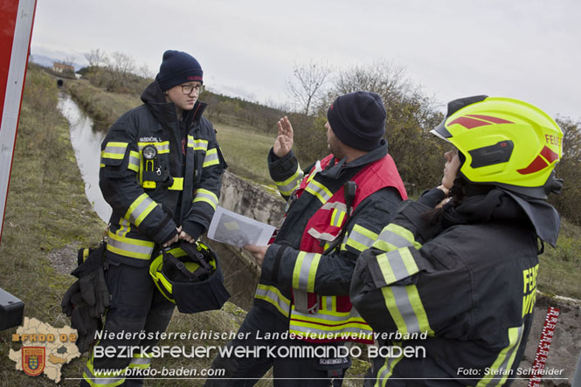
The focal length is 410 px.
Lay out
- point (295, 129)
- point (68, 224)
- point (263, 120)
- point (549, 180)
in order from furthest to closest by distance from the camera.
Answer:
1. point (263, 120)
2. point (295, 129)
3. point (68, 224)
4. point (549, 180)

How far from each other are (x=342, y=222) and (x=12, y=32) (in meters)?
1.70

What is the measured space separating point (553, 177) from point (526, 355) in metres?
3.78

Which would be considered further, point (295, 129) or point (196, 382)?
point (295, 129)

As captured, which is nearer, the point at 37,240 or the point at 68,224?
the point at 37,240

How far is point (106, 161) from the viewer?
2406 millimetres

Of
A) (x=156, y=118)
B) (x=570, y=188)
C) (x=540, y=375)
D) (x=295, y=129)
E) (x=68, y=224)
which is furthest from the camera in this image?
(x=295, y=129)

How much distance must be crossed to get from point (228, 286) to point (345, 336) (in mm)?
4495

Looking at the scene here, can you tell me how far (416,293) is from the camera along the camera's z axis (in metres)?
1.43

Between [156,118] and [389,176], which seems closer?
[389,176]

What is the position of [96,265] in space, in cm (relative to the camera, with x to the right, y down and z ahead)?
(-120, 44, 252)

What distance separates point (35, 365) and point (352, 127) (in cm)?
267

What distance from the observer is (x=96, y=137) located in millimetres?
17781

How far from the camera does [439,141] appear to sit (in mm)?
11477

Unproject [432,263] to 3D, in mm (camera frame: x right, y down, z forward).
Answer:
(499, 245, 1430)

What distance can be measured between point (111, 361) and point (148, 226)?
833 mm

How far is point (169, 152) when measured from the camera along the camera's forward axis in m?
2.58

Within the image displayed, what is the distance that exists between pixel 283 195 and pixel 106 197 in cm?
117

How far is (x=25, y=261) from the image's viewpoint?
4.25m

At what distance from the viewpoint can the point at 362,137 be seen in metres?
2.21

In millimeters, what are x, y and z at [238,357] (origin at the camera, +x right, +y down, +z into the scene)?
(-313, 981, 2438)

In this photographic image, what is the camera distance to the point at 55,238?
17.3ft

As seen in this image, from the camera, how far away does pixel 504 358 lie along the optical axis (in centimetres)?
148
